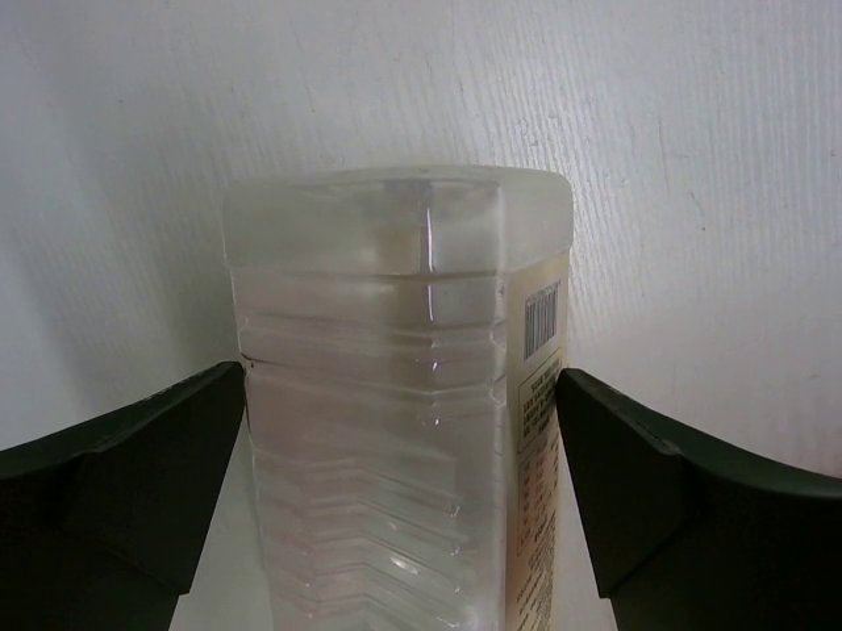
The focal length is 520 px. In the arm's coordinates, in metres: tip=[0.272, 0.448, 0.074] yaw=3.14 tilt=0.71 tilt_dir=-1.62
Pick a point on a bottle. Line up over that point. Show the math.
Bottle: pixel (401, 292)
Where the gripper would land: (399, 380)
Gap right in the picture: about 0.000 m
Gap up in the picture: about 0.029 m
Picture right, in the arm's axes = (cos(yaw), sin(yaw)) = (cos(3.14), sin(3.14)) = (-1.000, 0.002)
Picture up, in the arm's axes = (-sin(yaw), cos(yaw)) = (-0.002, -1.000)
Move = gap right * picture right + gap up * picture up = 0.000 * (-1.000, 0.002) + 0.029 * (-0.002, -1.000) = (0.000, -0.029) m
Goal = tip + move = (0.272, 0.448) + (0.000, -0.029) = (0.272, 0.419) m
Length of the move = sqrt(0.000^2 + (-0.029)^2) = 0.029 m
Lined up before moving (within 0.02 m)? 0.029 >= 0.02, so no
